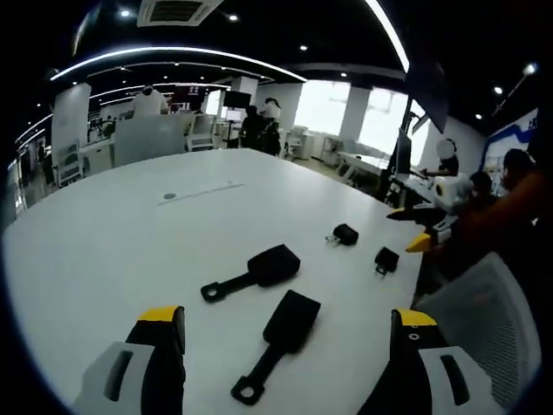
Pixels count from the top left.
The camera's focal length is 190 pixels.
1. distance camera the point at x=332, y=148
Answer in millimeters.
4264
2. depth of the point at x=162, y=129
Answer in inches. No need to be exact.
35
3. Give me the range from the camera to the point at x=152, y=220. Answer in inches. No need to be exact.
15
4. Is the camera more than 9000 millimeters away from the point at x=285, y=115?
nope
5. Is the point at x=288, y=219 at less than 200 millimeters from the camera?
nope
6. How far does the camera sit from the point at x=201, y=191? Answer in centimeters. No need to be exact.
54
